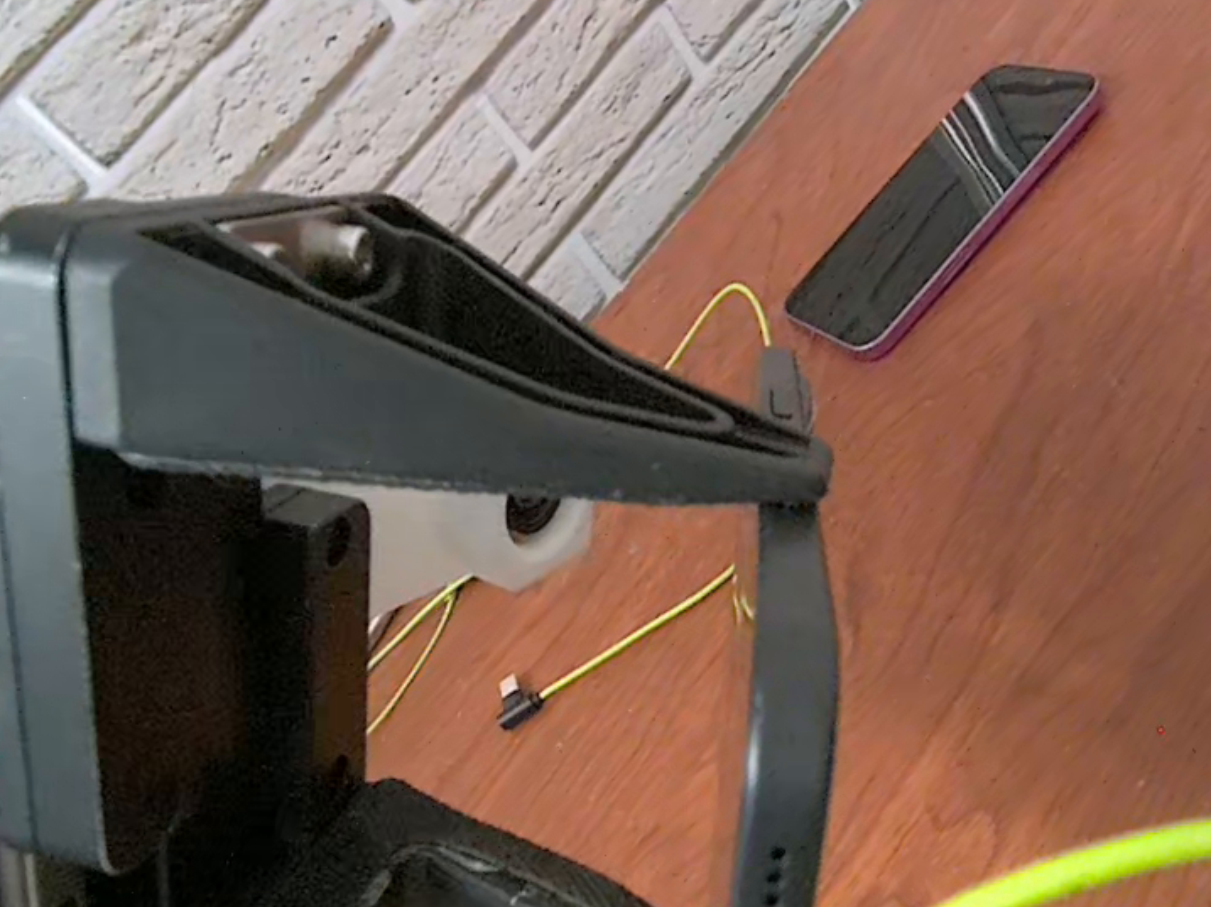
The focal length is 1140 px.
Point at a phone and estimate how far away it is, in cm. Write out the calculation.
Location: (906, 249)
Edges: (827, 336), (1060, 71)
Span in pixels = sqrt((1060 - 827)^2 + (336 - 71)^2) = 353 px
True span ≈ 14.2 cm
Distance = focal length * true span / span in pixels = 1140 * 14.2 / 353 = 45.9 cm
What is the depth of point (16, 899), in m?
0.13
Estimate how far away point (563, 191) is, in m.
0.64
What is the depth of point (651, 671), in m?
0.42
